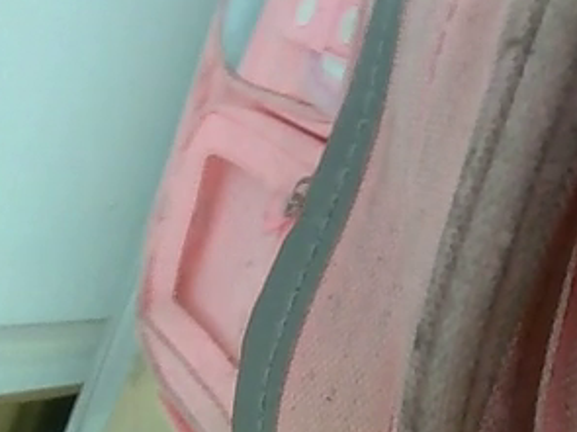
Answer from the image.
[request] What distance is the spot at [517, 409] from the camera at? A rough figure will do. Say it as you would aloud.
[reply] eight centimetres
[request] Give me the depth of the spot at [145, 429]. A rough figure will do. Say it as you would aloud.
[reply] fifty centimetres
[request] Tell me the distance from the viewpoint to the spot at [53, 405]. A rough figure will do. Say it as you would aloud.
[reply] sixty-five centimetres
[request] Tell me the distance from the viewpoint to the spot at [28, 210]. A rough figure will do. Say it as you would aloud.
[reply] fifty-three centimetres
